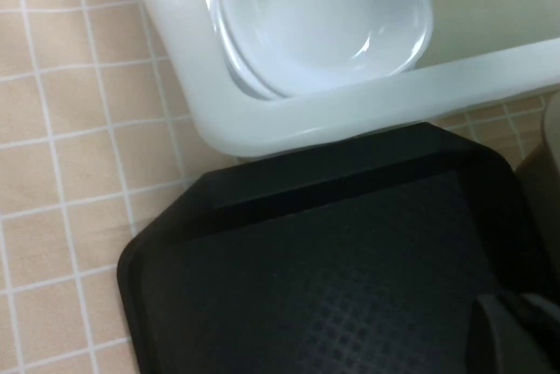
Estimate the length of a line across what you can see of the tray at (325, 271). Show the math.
True size ~ 30.2 cm
Opposite edges: (128, 327), (537, 235)
Apparent size = sqrt((537 - 128)**2 + (327 - 235)**2) = 419 px
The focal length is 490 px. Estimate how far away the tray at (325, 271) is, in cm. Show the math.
Depth = focal length * true size / apparent size = 490 * 30.2 / 419 = 35.3 cm
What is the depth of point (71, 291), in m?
0.32
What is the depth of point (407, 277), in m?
0.36
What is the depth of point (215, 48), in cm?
22.2
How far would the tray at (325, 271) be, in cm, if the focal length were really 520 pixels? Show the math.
Depth = focal length * true size / apparent size = 520 * 30.2 / 419 = 37.5 cm
